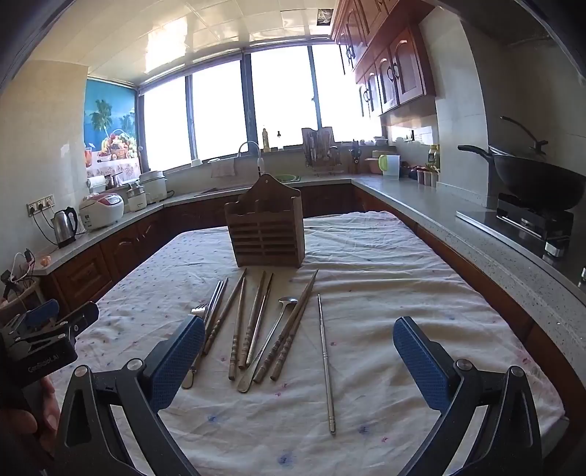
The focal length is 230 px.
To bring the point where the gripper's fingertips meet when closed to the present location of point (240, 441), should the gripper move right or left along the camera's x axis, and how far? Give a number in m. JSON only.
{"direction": "left", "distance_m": 0.052}

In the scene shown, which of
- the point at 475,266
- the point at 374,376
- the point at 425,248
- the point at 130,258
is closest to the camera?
the point at 374,376

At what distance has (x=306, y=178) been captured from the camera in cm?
163.4

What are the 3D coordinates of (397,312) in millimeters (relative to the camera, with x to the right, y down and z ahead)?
(138, 84, 285)

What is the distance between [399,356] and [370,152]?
6.299 ft

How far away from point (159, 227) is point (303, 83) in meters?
1.86

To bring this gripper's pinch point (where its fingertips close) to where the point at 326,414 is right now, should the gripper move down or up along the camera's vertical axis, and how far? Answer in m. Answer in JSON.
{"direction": "down", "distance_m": 0.112}

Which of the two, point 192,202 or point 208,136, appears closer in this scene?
point 192,202

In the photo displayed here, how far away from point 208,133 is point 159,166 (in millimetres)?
698

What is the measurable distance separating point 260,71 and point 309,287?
233.5 cm

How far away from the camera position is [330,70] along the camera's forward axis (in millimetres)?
1696

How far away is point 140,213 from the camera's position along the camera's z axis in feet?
4.22

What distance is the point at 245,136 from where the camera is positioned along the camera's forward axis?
6.537 feet

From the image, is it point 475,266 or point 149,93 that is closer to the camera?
point 475,266

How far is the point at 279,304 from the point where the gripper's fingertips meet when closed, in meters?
0.22

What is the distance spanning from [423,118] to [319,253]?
4.627 ft

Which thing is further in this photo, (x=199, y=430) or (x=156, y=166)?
(x=156, y=166)

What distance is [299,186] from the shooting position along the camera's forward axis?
1.46 m

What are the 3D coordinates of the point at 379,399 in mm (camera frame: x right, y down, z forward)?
(78, 140, 170)

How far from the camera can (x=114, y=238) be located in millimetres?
992

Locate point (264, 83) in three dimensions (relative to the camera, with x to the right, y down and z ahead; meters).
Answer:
(-0.333, -1.672, 1.770)

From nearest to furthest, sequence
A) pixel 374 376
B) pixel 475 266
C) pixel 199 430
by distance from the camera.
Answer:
pixel 199 430
pixel 374 376
pixel 475 266

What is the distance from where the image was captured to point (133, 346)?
0.822 ft

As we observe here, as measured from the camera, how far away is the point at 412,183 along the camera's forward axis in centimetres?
108.7

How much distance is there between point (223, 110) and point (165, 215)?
1231mm

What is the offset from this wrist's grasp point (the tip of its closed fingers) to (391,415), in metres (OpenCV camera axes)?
(0.083, 0.111, 0.021)

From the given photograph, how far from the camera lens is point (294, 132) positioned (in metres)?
1.95
